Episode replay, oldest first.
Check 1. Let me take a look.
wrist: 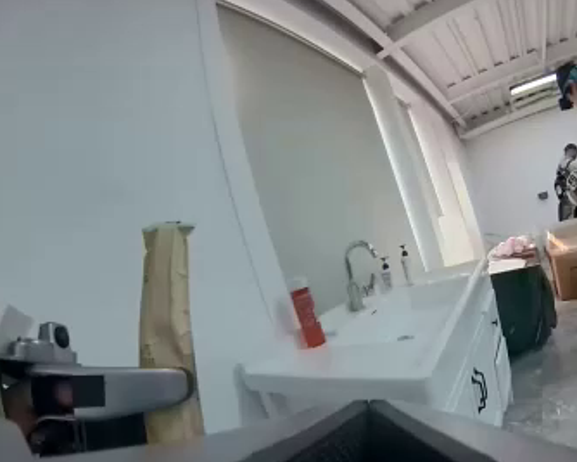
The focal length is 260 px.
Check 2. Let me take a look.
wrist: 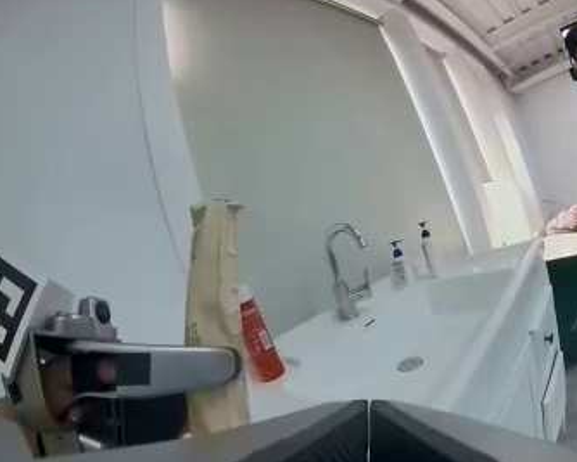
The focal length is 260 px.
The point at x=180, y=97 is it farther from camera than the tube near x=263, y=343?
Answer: Yes
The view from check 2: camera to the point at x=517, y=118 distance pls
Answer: The depth is 270 centimetres.
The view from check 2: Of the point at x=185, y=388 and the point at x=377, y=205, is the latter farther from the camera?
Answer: Yes
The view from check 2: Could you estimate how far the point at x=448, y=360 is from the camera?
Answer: I'd say 48 centimetres.
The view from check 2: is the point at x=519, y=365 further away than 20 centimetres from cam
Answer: Yes
